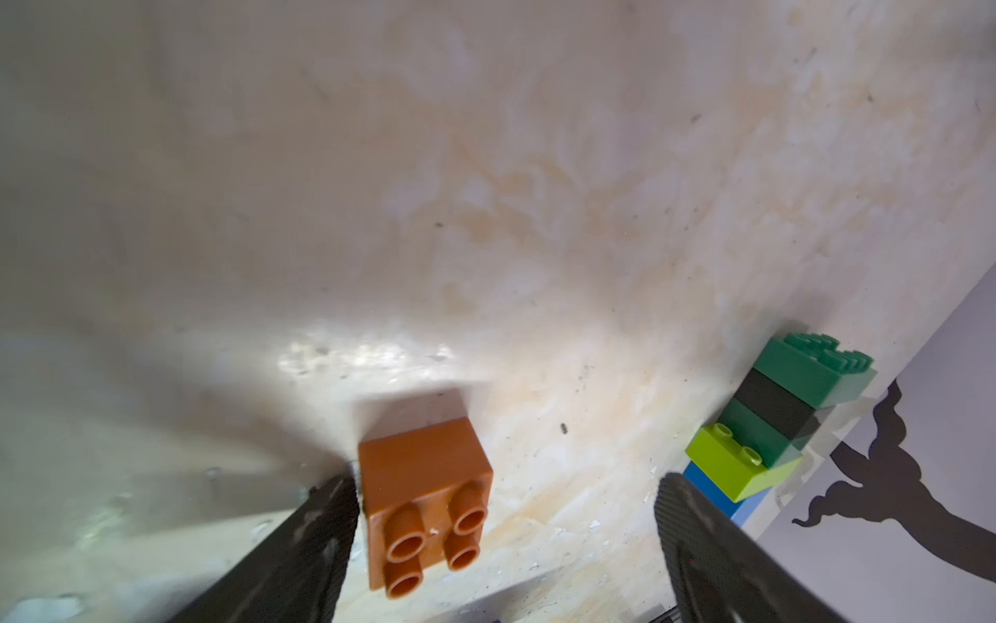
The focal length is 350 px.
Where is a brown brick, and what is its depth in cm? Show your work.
Position in the image: (426, 486)
Edge pixels: (365, 513), (487, 502)
Apparent span = √((487 − 365)² + (513 − 502)²) = 122 px
Physical span ≈ 3.0 cm
Distance from the camera = focal length × physical span / apparent span = 350 × 3.0 / 122 = 8.6 cm
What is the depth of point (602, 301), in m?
0.110
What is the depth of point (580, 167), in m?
0.084
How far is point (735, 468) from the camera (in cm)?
18.2
